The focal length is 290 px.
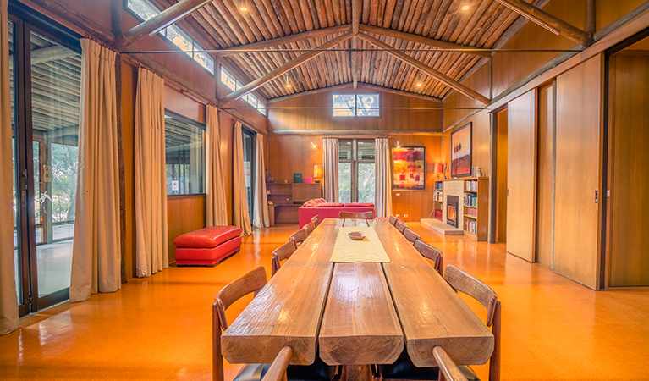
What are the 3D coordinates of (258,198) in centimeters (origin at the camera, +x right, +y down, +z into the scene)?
(-198, 24, 862)

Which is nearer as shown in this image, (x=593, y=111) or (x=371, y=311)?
(x=371, y=311)

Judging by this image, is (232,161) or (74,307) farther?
(232,161)

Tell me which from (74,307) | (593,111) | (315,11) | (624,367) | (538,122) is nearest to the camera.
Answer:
(624,367)

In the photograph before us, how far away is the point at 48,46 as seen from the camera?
2.91 metres

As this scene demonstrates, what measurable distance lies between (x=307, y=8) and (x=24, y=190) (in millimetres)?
4979

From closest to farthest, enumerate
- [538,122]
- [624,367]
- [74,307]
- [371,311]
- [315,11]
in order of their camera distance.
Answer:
1. [371,311]
2. [624,367]
3. [74,307]
4. [538,122]
5. [315,11]

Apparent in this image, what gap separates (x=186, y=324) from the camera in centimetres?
253

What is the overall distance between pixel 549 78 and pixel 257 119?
7.09 metres

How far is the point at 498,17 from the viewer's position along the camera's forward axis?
5137 millimetres

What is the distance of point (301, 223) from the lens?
22.3 feet

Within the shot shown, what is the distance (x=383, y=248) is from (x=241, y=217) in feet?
18.0

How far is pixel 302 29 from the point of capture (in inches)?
235

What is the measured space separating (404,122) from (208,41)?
644 centimetres

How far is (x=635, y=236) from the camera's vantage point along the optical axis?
3.43m

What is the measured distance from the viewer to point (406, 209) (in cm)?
969

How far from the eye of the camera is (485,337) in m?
0.91

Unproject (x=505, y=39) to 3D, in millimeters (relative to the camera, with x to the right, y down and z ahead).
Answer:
(3491, -2912, 5531)

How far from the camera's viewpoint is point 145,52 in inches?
138

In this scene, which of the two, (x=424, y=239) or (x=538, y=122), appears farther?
(x=424, y=239)

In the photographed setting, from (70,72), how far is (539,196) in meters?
6.56

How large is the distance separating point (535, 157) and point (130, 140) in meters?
6.00

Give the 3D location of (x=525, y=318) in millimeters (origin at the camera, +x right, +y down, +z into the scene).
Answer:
(1852, 1179, 2639)
